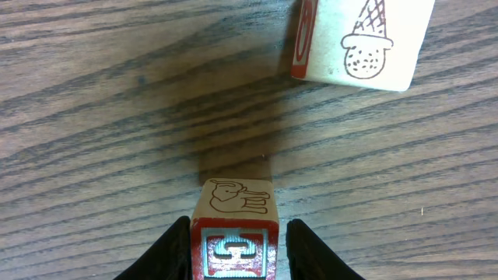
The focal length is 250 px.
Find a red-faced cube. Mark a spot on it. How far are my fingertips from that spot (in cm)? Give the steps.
Where the fingertips would meet: at (246, 231), depth ≈ 9.5 cm
Red-faced cube: at (234, 226), depth ≈ 8.1 cm
Ahead = object depth − fingertip depth = 8.1 − 9.5 = -1.4 cm
Right of the fingertips ≈ -0.4 cm
Down from the fingertips ≈ -0.6 cm
Total distance = √(ahead² + right² + down²) = √((-1.4)² + (-0.4)² + (-0.6)²) = 1.6 cm
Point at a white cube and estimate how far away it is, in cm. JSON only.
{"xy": [359, 41], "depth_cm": 6.9}
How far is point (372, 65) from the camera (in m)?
0.070
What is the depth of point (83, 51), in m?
0.098
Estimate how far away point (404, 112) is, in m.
0.103
